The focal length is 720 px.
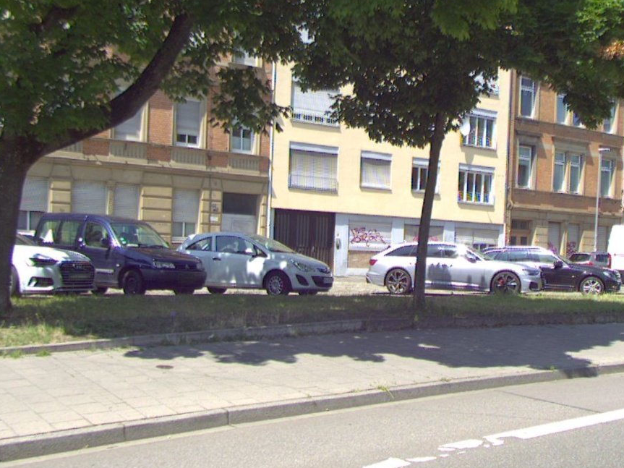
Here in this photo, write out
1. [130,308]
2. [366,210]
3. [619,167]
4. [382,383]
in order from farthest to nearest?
[619,167]
[366,210]
[130,308]
[382,383]

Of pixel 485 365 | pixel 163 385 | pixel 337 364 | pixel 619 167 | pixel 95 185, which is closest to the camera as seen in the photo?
pixel 163 385

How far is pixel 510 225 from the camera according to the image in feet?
121

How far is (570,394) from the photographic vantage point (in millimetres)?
8083

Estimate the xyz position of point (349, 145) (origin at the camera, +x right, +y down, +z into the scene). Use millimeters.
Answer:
(1684, -3747, 31791)

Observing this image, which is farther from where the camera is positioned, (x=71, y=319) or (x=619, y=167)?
(x=619, y=167)

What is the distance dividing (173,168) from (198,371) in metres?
20.5

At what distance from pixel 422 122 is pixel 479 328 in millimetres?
3942

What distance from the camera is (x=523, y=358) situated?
994 cm

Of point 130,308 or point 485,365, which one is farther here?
point 130,308

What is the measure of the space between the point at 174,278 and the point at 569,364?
7809 mm

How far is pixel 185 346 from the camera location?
9122 mm

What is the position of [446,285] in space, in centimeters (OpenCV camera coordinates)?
(364, 134, 1926)

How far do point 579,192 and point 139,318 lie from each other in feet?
112

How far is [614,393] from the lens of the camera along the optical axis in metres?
8.17

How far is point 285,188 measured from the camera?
98.9 feet

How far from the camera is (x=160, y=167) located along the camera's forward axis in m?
27.3

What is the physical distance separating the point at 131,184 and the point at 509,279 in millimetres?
14858

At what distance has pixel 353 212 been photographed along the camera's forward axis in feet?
105

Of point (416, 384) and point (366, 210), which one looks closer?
point (416, 384)

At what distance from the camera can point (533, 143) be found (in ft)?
125

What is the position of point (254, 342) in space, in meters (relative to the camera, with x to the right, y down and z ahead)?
(-0.78, 1.42, 9.70)

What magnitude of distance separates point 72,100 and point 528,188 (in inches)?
1244
